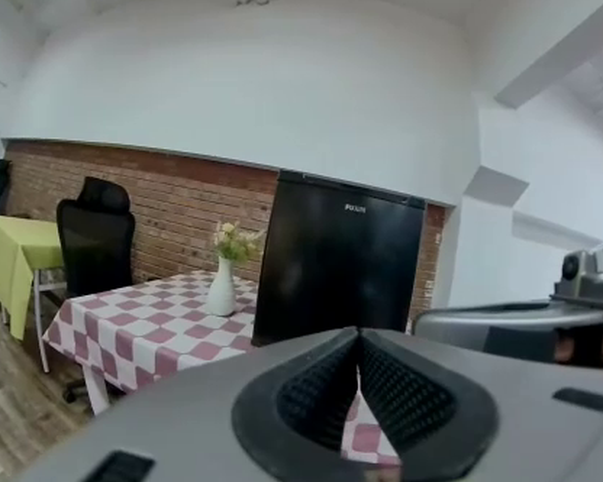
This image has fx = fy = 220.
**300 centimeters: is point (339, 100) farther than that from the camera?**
nope

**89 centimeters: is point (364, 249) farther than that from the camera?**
nope

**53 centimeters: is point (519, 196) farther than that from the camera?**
yep

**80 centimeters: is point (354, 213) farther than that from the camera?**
nope

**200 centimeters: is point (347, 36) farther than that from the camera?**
nope

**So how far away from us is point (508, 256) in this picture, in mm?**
It's about 1000 millimeters away.

